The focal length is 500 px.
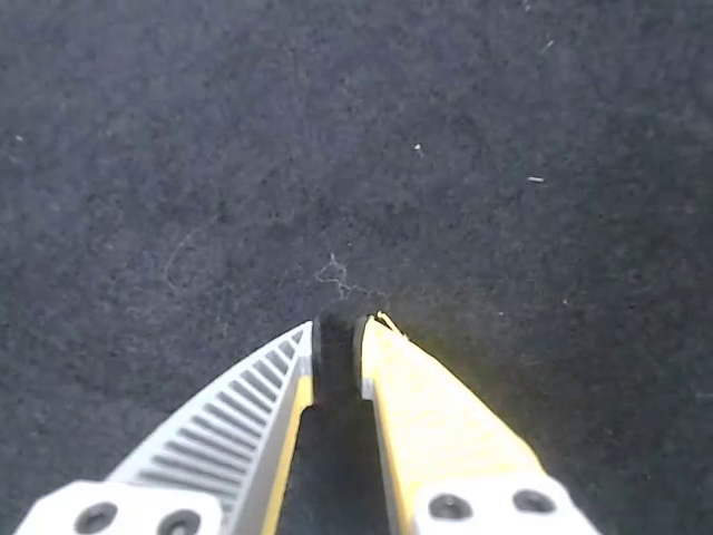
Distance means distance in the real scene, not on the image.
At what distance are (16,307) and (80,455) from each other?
0.140 ft

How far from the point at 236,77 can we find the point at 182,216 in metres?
0.036

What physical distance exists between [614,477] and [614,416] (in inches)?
0.66

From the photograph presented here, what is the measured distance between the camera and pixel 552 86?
0.118 meters

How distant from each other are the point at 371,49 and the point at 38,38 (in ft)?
0.263

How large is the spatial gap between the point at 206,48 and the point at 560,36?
0.083m

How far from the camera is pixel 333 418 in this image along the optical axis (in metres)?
0.131

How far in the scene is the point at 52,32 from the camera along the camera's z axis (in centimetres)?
12.0

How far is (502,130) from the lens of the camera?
12.0 cm

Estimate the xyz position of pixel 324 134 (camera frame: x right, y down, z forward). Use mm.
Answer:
(-7, -33, 121)

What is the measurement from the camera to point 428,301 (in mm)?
126

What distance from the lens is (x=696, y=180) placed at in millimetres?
120

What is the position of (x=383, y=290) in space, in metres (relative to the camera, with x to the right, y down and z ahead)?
(0.007, 0.005, 0.126)

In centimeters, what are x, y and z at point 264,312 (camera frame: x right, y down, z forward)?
(-2.3, 1.1, 12.8)

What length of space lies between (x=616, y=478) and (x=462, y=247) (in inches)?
2.88

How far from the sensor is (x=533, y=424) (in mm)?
130

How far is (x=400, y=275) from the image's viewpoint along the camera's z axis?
126mm

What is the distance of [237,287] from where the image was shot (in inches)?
5.02
